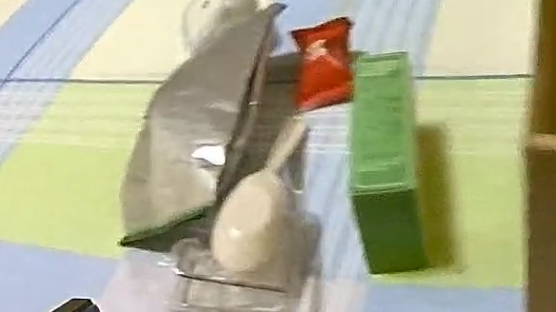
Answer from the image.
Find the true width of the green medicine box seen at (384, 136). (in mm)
31
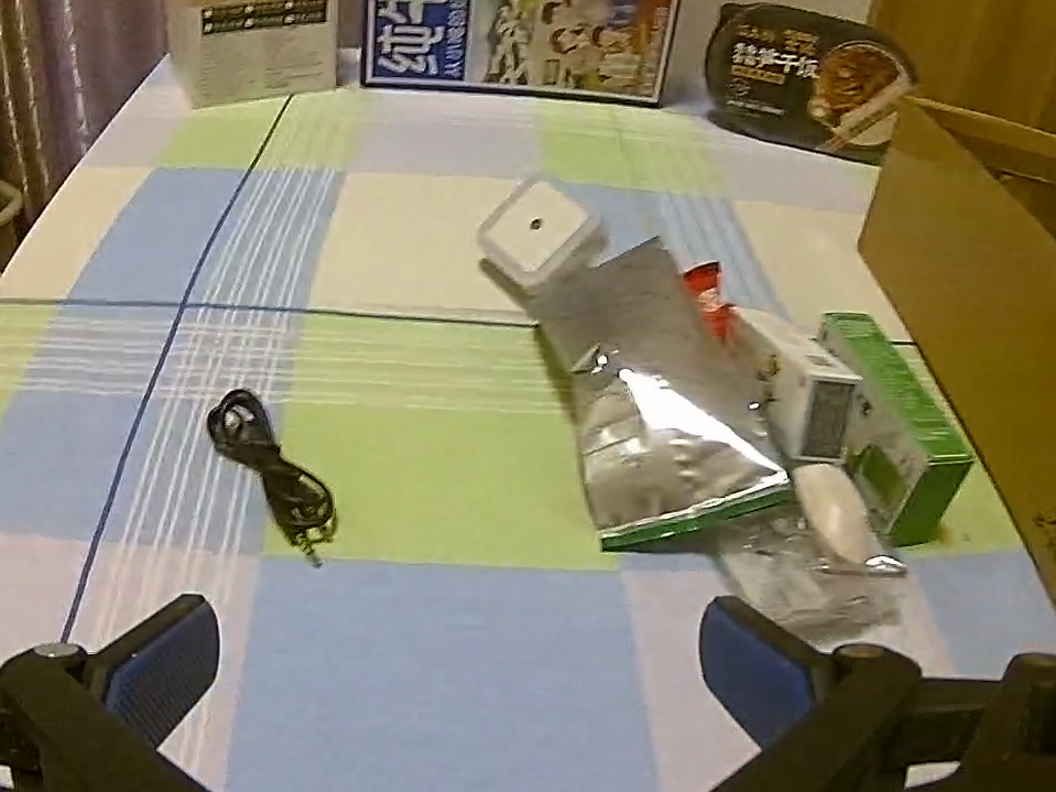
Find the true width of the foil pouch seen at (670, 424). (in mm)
80
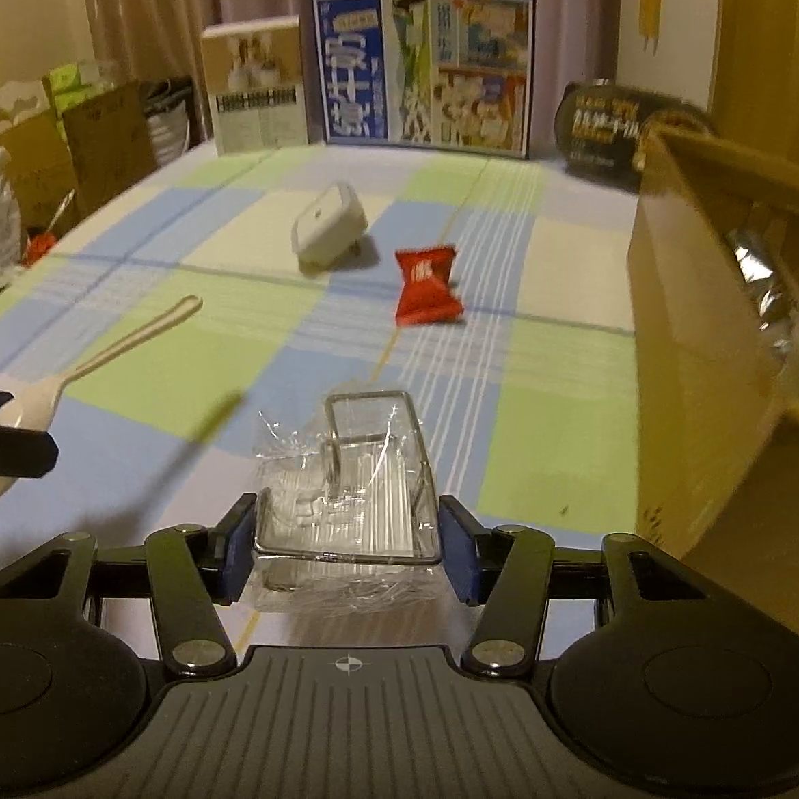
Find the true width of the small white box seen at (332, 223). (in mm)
65
